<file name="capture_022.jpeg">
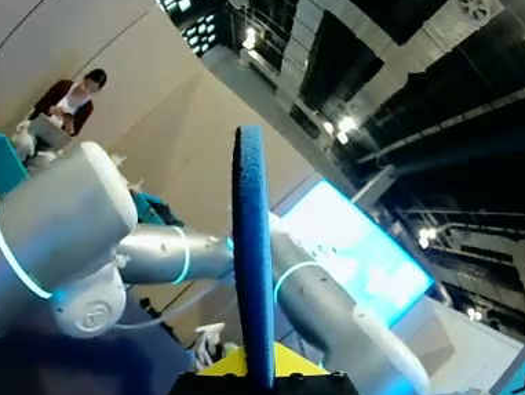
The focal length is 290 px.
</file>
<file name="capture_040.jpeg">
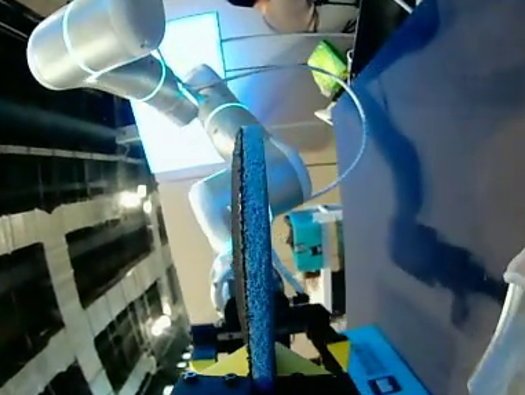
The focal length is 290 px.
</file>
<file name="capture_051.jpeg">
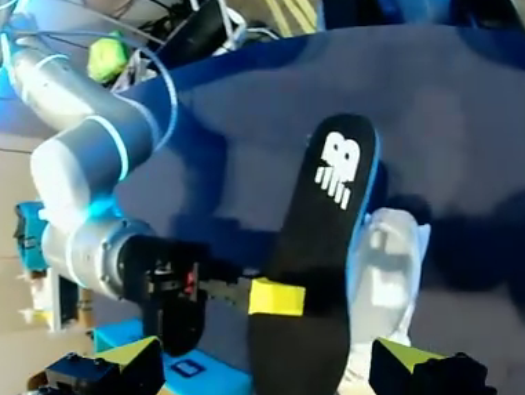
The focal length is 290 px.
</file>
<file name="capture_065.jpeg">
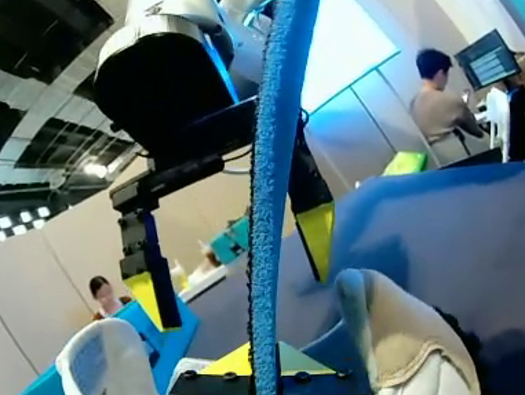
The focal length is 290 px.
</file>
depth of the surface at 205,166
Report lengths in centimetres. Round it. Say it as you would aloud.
Eighteen centimetres.
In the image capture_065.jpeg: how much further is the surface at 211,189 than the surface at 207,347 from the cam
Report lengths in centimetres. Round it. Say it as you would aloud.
One hundred ninety-five centimetres.
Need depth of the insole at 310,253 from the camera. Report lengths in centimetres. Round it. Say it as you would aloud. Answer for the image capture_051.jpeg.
Twenty-one centimetres.
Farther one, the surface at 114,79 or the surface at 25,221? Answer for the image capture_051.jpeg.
The surface at 114,79.
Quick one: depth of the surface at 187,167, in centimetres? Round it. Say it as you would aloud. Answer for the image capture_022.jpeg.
Two hundred forty centimetres.
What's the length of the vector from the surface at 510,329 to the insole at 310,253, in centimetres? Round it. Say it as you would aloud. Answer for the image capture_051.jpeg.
Thirty-four centimetres.
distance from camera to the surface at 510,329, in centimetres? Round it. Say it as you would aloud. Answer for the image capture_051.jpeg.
Twenty-six centimetres.
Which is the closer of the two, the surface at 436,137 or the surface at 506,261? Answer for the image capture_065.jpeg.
The surface at 506,261.
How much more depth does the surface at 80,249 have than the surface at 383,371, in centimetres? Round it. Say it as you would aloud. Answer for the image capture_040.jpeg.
Three hundred eighty-six centimetres.
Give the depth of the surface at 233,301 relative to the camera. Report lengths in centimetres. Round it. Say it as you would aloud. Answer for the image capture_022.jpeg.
Two hundred three centimetres.
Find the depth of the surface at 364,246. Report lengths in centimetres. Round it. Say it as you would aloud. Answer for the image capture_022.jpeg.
One hundred seventy-one centimetres.
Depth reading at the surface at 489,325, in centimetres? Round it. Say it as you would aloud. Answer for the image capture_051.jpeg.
Twenty-eight centimetres.
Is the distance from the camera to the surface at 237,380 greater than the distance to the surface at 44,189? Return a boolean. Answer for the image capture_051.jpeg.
True
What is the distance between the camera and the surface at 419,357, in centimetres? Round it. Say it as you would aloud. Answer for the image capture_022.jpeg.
Two hundred four centimetres.
